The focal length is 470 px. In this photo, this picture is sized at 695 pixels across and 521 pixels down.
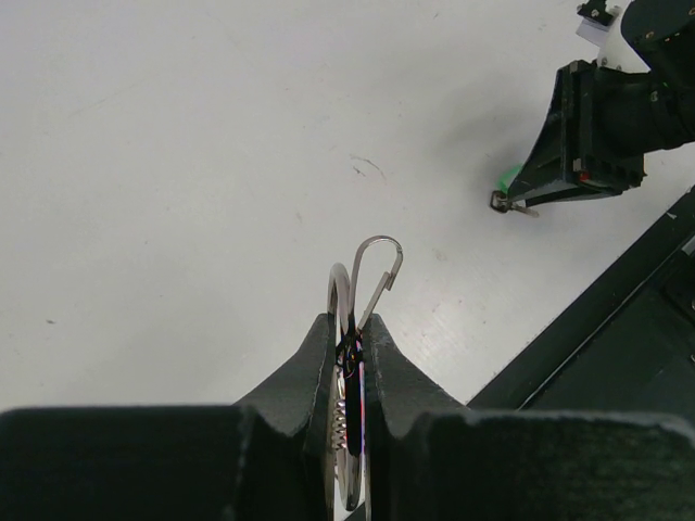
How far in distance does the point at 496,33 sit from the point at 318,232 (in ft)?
1.134

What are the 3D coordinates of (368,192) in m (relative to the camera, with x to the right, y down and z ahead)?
(0.021, -0.067, 0.469)

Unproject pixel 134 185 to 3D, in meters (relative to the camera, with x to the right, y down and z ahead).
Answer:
(-0.201, -0.071, 0.447)

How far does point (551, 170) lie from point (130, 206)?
378mm

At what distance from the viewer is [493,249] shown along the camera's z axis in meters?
0.460

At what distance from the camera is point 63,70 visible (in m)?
0.487

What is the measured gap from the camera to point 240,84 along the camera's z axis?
1.645 feet

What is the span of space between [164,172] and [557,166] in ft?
1.176

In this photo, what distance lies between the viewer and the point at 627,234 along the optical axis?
482 mm

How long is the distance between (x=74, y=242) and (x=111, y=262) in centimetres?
3.9

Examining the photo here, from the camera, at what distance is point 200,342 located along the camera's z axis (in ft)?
1.316

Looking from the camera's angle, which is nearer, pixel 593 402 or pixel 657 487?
pixel 657 487

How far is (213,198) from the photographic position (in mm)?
450

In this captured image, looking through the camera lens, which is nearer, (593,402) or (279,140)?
(593,402)

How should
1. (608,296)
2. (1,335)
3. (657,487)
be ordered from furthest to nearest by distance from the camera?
(608,296) > (1,335) > (657,487)

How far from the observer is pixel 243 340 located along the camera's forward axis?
405mm

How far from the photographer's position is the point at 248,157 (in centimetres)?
47.0
